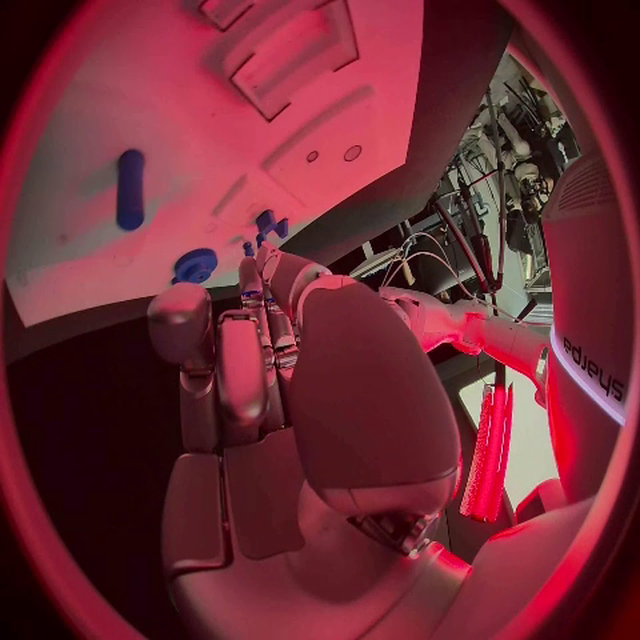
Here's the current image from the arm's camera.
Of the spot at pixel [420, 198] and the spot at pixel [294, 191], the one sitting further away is the spot at pixel [420, 198].
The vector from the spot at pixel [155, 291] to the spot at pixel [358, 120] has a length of 312 millimeters.
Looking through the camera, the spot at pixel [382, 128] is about 146 millimeters away.
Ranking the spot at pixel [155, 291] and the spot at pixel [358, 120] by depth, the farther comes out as the spot at pixel [155, 291].
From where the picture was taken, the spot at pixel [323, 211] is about 277 millimeters away.
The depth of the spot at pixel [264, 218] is 199 millimeters.
